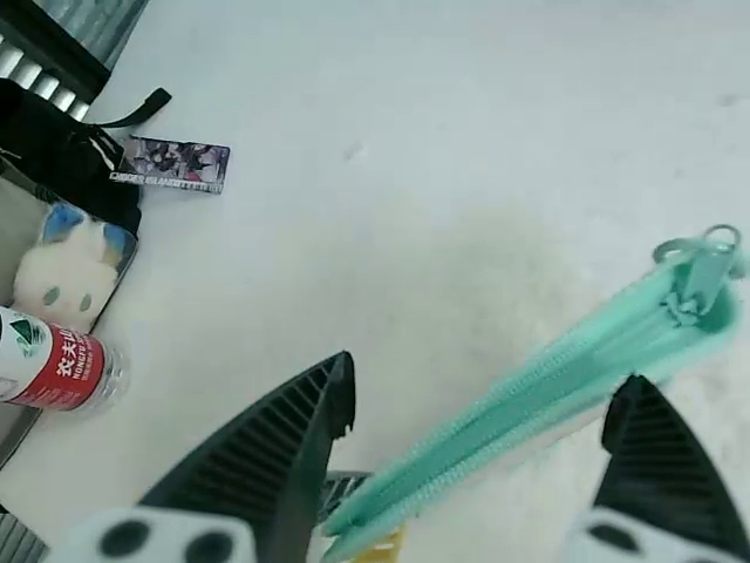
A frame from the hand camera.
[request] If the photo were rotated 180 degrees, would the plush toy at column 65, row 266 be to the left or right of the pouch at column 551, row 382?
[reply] right
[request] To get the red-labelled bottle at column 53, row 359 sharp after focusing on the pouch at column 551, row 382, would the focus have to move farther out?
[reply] yes
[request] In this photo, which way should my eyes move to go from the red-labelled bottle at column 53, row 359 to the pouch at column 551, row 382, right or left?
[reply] right
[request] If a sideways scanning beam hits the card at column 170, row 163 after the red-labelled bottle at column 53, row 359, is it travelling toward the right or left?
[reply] right
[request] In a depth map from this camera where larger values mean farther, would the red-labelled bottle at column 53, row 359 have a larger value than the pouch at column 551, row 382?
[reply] yes
